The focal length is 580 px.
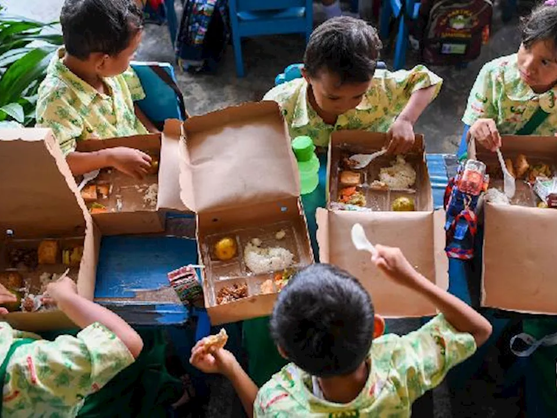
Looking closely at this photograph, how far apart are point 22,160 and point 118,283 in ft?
1.46

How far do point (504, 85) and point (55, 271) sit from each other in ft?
5.43

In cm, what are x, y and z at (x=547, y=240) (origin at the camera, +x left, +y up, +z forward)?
(-76, -9, 165)

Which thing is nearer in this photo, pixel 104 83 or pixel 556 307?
pixel 556 307

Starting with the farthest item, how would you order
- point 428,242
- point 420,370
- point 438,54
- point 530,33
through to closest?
1. point 438,54
2. point 530,33
3. point 428,242
4. point 420,370

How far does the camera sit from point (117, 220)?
5.86 feet

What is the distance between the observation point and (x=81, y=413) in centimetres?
168

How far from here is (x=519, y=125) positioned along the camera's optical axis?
7.09ft

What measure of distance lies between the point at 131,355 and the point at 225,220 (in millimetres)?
493

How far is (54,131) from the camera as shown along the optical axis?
1883 millimetres

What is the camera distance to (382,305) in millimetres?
1586

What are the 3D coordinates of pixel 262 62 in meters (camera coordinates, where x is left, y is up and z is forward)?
(0.10, 0.93, 3.69)

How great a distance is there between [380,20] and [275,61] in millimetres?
724

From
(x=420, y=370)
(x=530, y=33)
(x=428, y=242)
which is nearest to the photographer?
(x=420, y=370)

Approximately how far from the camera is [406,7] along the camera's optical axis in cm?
327

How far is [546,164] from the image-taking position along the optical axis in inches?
75.0

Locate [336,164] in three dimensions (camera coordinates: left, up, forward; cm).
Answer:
(-19, 15, 192)

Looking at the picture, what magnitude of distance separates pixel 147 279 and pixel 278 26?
2.06m

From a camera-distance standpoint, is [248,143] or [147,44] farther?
[147,44]

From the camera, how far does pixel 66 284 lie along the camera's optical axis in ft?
5.20

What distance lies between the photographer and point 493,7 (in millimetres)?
3839

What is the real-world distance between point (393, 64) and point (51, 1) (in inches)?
94.7

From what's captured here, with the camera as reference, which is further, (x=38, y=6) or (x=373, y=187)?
(x=38, y=6)
